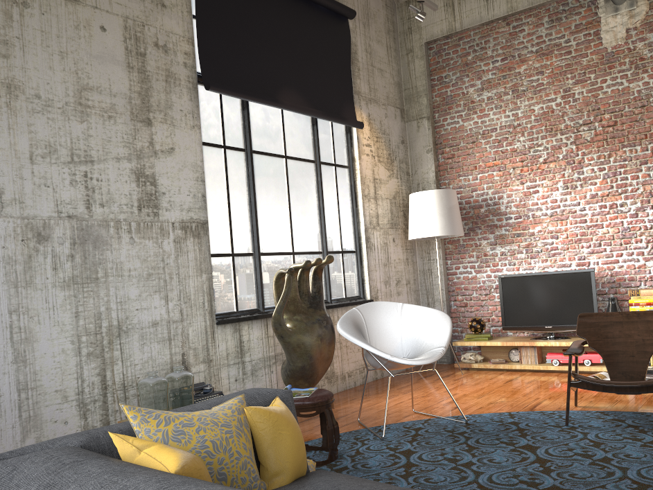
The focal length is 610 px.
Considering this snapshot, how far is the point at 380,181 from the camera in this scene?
26.0ft

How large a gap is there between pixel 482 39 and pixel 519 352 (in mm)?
4009

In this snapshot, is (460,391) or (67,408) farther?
(460,391)

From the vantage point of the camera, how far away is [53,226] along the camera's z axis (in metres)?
4.36

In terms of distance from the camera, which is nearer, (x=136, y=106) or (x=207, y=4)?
(x=136, y=106)

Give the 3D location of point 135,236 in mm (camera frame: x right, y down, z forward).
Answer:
(-1521, -65, 4890)

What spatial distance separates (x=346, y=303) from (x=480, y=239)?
86.3 inches

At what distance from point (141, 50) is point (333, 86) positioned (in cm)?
265

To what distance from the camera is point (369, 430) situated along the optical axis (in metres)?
4.98

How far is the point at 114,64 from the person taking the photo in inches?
193

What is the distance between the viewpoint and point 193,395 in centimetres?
449

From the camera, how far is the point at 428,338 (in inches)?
206

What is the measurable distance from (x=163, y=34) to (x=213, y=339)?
105 inches

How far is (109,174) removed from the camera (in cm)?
477

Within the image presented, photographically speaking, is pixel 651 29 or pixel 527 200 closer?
pixel 651 29

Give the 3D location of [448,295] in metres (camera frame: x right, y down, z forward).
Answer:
(1.66, 0.69, 8.31)

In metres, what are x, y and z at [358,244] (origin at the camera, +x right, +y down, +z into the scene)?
(0.38, -0.01, 7.51)

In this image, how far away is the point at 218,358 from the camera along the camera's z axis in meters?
5.45

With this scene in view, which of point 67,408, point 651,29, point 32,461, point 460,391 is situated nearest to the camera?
point 32,461

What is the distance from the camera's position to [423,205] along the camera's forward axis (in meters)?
7.49

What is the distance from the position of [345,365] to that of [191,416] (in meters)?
5.06

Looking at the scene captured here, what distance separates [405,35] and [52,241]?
234 inches

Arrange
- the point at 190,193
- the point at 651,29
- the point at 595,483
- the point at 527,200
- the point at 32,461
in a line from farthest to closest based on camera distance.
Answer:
the point at 527,200
the point at 651,29
the point at 190,193
the point at 595,483
the point at 32,461
